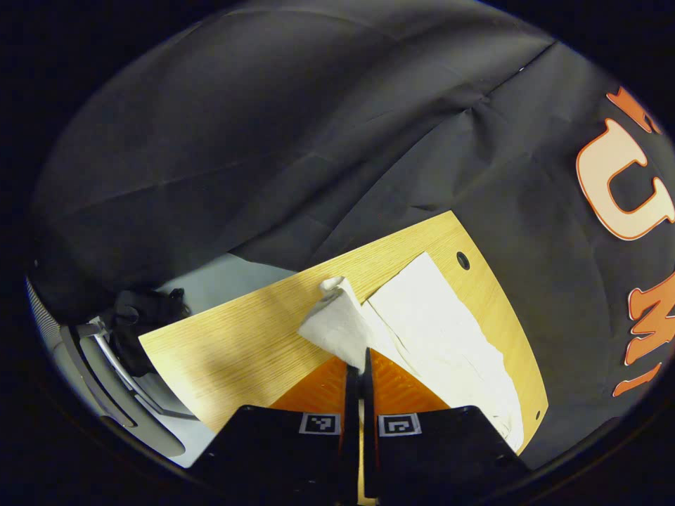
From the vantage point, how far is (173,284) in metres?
0.831

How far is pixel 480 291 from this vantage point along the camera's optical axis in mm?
486

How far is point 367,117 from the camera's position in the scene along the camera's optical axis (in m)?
0.431

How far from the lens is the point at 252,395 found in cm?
19.0

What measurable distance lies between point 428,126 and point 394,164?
16.7 cm

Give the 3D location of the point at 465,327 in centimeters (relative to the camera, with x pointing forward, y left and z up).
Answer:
(37.5, -25.3, -17.1)

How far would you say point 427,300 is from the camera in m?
0.372

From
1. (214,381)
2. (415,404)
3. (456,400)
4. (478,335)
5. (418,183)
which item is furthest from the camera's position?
(418,183)

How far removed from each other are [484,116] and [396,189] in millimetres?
357

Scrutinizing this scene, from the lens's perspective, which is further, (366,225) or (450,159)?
(366,225)

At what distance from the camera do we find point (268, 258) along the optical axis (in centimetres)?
102.9

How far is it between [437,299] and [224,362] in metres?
0.370

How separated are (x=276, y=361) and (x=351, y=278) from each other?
0.574 ft

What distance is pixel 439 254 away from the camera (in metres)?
0.478

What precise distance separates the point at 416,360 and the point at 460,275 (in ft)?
0.913

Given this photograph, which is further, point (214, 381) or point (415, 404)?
point (214, 381)

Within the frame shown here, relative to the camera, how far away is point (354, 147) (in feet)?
1.753

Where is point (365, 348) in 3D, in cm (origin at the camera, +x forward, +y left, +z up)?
(13.5, -1.7, -7.2)

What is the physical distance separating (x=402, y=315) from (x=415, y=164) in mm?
462

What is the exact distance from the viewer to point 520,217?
0.467 metres

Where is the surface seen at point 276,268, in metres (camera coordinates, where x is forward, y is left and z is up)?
(1.109, 0.310, -0.089)

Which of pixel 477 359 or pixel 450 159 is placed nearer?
pixel 477 359

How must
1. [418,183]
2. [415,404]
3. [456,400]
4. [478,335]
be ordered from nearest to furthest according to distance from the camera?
1. [415,404]
2. [456,400]
3. [478,335]
4. [418,183]
